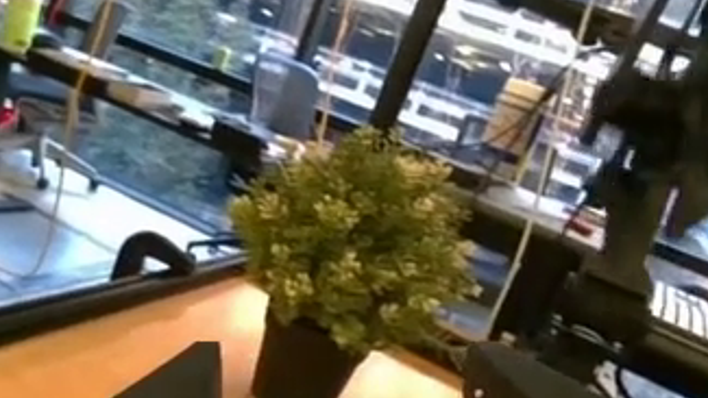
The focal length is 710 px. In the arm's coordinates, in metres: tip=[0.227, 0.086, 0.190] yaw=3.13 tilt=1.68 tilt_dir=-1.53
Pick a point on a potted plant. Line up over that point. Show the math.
Potted plant: pixel (358, 259)
Where the gripper would land: below the image
Offset right in the image: about 0.063 m
Offset up in the image: about 0.345 m
Image right, in the arm's axes = (cos(yaw), sin(yaw)) = (cos(3.13), sin(3.13)) = (-1.000, 0.012)
Image up, in the arm's axes = (-sin(yaw), cos(yaw)) = (-0.012, -1.000)
Move = offset right * image right + offset up * image up = 0.063 * (-1.000, 0.012) + 0.345 * (-0.012, -1.000) = (-0.067, -0.344) m
Target = tip + move = (0.227, 0.086) + (-0.067, -0.344) = (0.160, -0.258) m
Length of the move = sqrt((-0.067)^2 + (-0.344)^2) = 0.350 m
Lined up to begin with (within 0.02 m)? 0.350 >= 0.02, so no
